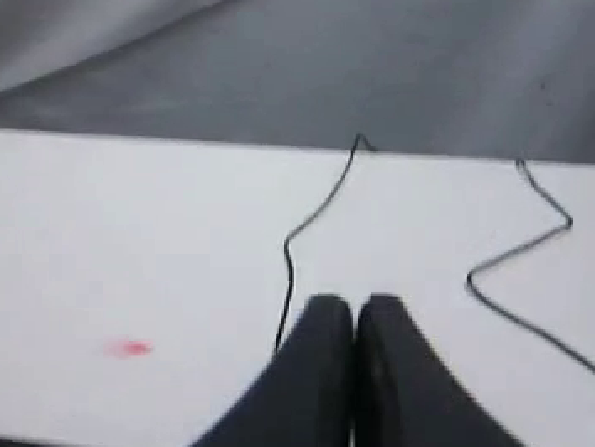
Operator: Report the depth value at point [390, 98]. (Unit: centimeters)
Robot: I'd say 122.9 centimeters.
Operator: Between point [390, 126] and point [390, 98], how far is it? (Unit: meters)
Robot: approx 0.046 meters
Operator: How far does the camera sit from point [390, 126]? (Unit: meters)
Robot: Its depth is about 1.252 meters.
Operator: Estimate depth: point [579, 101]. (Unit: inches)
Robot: 46.0 inches from the camera.
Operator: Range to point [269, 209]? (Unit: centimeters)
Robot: It's about 62.8 centimeters away.
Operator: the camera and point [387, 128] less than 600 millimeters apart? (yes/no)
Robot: no
